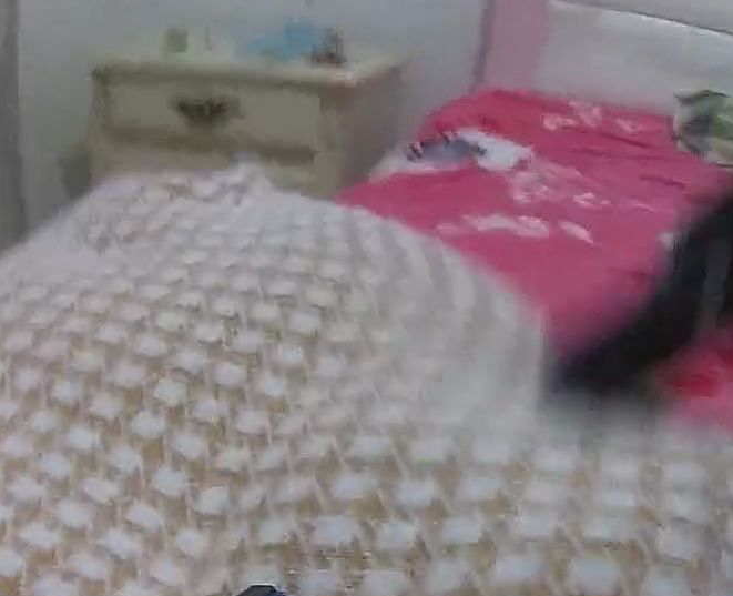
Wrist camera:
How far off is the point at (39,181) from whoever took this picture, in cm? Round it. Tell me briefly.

About 170 cm.

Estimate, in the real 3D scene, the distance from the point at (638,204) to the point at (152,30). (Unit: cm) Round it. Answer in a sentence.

The distance is about 111 cm.

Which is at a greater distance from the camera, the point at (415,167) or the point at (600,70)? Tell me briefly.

The point at (600,70).

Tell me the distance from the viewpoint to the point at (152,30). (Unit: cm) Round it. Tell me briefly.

Roughly 166 cm from the viewpoint.

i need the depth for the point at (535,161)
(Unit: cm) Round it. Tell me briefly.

118 cm from the camera.

